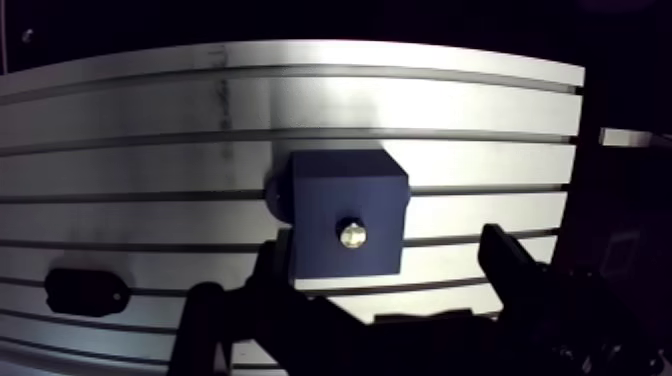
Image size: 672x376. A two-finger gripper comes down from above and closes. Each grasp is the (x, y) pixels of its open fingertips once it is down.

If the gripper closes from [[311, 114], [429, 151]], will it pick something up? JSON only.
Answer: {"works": false, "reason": "slips"}

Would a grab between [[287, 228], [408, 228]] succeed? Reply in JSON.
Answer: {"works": true}

